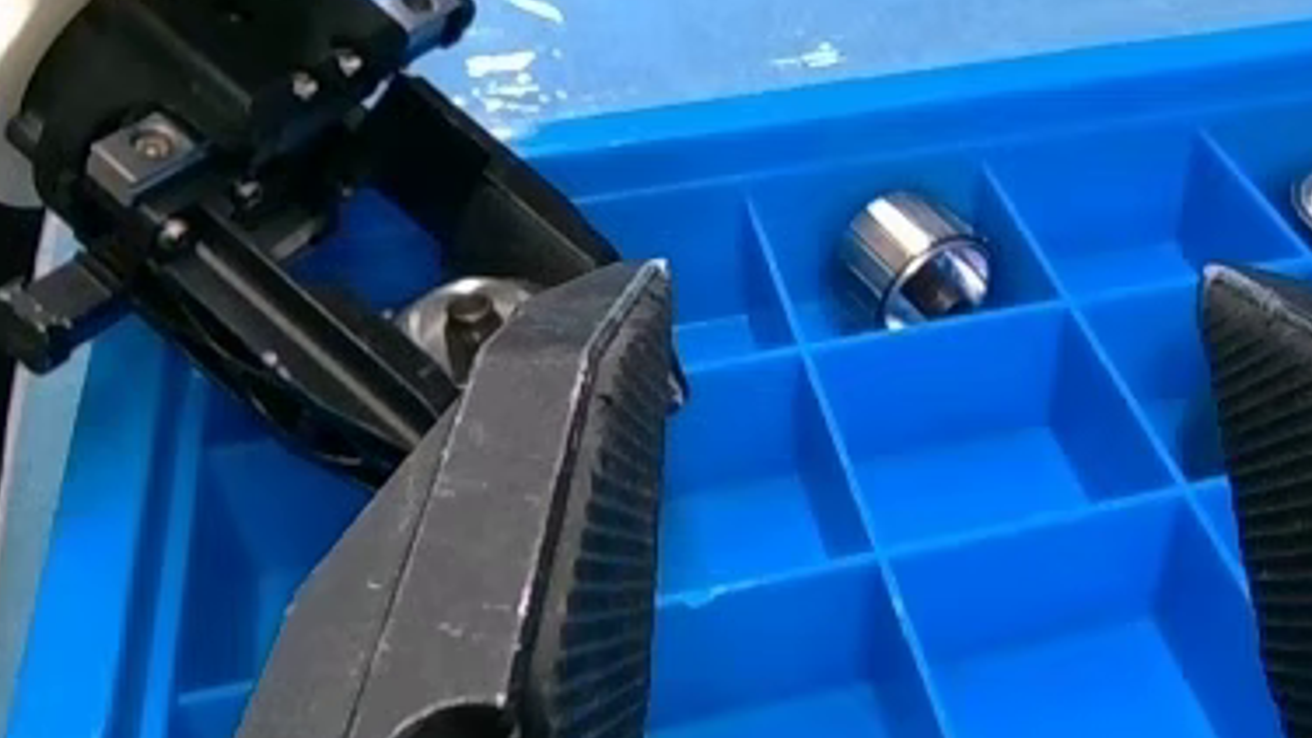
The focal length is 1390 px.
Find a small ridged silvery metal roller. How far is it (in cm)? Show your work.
Pixel: (911, 260)
Endpoints: (840, 273), (979, 240)
Size in the image = sqrt((979 - 840)**2 + (273 - 240)**2) = 143 px
Physical size ~ 2.8 cm
Depth = focal length * physical size / size in the image = 1390 * 2.8 / 143 = 27.2 cm
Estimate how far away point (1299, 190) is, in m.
0.29
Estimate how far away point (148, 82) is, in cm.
20.7
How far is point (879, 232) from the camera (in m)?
0.28
